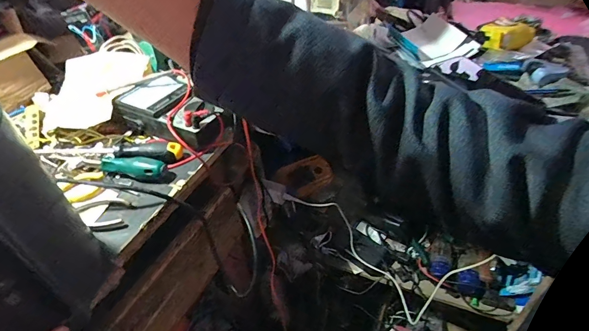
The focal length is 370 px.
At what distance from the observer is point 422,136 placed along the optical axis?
26.1 centimetres

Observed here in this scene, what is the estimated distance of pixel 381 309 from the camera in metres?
0.971

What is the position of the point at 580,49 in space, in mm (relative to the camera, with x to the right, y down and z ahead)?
(514, -209, 663)

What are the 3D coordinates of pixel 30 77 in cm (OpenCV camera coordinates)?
(-44.3, -14.7, 62.0)

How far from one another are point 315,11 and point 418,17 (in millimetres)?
228

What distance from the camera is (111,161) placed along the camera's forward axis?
1.696ft

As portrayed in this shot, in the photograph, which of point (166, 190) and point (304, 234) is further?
point (304, 234)

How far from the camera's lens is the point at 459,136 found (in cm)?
25.4

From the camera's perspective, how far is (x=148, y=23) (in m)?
0.260

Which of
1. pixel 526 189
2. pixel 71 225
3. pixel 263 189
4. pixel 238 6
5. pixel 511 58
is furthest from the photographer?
pixel 263 189

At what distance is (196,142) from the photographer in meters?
0.548

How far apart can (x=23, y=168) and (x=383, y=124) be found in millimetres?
315

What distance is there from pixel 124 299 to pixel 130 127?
257 mm

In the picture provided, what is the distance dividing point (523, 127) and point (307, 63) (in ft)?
0.509

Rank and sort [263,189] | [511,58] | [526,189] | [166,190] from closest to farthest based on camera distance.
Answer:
[526,189] < [166,190] < [511,58] < [263,189]

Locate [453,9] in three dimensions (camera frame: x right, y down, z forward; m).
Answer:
(1.023, -1.005, 2.375)

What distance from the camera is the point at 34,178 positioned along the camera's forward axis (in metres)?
0.341

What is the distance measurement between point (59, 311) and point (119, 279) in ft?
0.264

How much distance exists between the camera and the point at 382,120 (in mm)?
274

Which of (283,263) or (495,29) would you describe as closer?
(495,29)

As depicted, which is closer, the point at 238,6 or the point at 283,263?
the point at 238,6

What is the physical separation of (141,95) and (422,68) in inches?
17.67

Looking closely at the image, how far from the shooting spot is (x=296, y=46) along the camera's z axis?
26.5 centimetres
